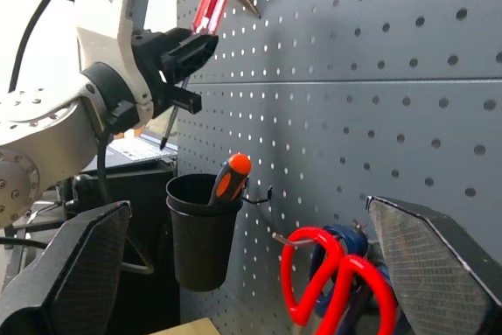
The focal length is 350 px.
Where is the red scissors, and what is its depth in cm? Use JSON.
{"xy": [341, 264], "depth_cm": 21.7}
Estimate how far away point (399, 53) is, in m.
0.224
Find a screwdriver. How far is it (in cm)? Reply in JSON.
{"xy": [231, 179], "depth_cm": 31.9}
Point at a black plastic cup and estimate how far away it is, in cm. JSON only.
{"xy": [203, 227], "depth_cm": 34.0}
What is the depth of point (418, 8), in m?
0.210
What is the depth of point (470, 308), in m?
0.064
